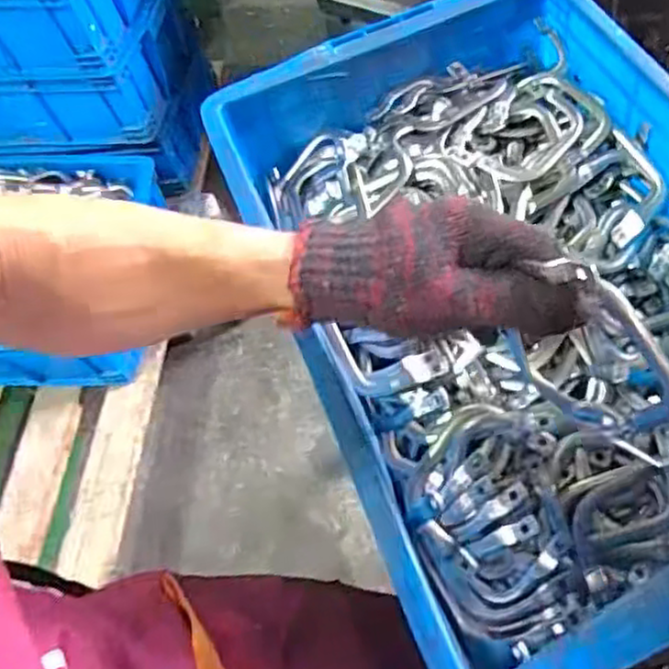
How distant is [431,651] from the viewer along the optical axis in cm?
38.4

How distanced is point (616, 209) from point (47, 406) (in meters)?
1.02

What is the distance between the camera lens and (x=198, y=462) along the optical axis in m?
1.32

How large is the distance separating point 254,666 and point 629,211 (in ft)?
1.39

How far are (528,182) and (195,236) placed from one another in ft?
0.92

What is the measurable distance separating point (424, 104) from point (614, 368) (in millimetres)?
292

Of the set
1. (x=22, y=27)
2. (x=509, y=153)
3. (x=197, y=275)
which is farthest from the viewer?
(x=22, y=27)

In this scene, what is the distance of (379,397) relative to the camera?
54.3 centimetres

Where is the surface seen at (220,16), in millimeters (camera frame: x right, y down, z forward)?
(-332, -922, 1979)

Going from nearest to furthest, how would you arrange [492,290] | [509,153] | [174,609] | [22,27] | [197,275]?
[492,290] → [197,275] → [174,609] → [509,153] → [22,27]

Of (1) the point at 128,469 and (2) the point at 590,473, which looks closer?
(2) the point at 590,473

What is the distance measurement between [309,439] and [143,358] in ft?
1.02

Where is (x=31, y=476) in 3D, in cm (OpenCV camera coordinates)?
(-44.8, 20.2, 121.5)

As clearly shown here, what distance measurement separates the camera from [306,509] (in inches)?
48.70

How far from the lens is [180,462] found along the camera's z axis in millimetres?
1321

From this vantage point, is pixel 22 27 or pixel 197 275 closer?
pixel 197 275

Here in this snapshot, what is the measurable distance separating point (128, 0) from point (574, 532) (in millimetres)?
1059

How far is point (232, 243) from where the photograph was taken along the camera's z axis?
38.8 centimetres

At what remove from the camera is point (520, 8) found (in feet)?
1.94

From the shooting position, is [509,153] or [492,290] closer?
[492,290]

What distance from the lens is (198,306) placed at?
402mm

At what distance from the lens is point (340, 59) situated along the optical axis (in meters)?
0.58

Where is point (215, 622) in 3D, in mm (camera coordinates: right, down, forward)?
(-75, 188, 536)
